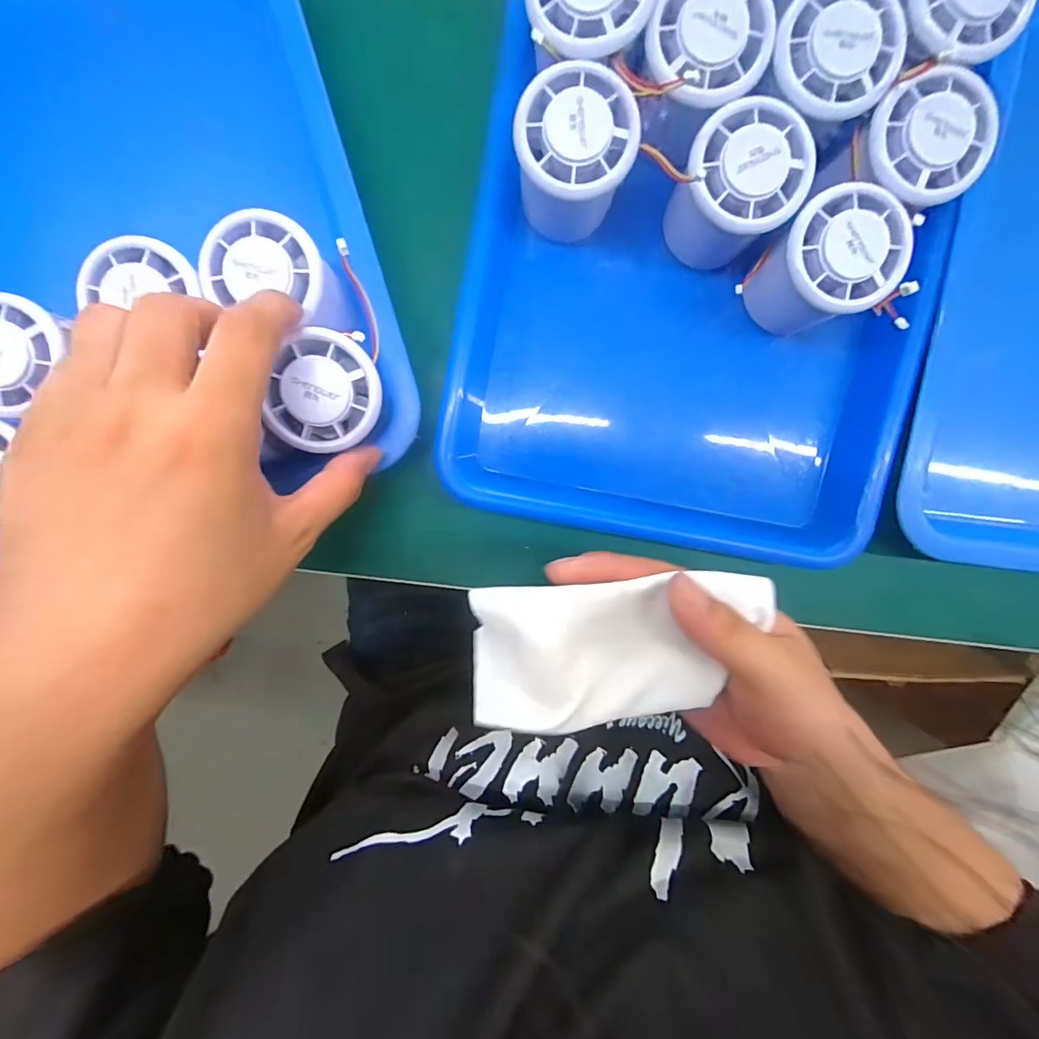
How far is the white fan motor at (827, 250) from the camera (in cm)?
24.1
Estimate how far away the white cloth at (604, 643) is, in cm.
21.5
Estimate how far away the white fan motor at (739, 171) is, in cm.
24.0
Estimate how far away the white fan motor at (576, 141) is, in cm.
23.6
